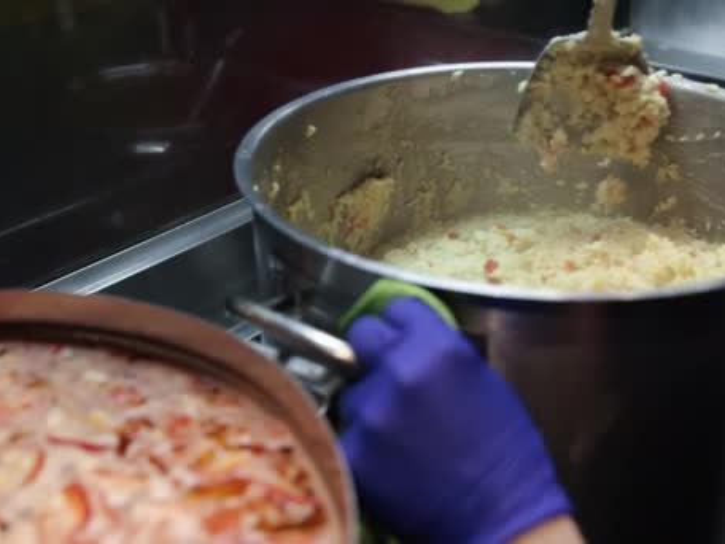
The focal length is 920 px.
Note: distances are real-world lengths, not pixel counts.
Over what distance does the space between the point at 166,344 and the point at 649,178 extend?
0.74 meters

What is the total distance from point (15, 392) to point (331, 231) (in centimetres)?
55

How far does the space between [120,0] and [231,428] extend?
671 mm

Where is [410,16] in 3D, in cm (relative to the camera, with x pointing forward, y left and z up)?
(134, -7, 37)

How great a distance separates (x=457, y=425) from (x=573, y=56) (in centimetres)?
57

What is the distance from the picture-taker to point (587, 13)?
153cm

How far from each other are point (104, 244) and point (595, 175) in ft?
1.99

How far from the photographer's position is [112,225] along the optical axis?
1098 millimetres

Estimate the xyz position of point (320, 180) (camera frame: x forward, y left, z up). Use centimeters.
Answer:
(102, 5, 10)

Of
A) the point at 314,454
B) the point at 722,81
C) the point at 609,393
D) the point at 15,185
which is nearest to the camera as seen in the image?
the point at 314,454

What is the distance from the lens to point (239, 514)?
48 cm

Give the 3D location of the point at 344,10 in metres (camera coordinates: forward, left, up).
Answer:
(1.32, 0.03, 0.38)

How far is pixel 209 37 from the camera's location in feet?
3.83

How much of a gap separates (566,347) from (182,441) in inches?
10.8

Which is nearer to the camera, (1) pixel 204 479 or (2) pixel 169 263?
(1) pixel 204 479

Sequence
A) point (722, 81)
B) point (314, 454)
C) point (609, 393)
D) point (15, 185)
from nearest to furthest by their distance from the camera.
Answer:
point (314, 454), point (609, 393), point (15, 185), point (722, 81)

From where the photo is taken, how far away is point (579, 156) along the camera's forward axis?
113cm

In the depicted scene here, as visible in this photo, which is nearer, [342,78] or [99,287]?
[99,287]

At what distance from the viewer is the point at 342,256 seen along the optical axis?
67 cm

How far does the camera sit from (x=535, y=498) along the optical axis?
57 centimetres

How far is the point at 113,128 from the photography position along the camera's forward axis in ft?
3.52

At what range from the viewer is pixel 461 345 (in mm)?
568

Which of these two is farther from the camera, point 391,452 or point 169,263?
point 169,263
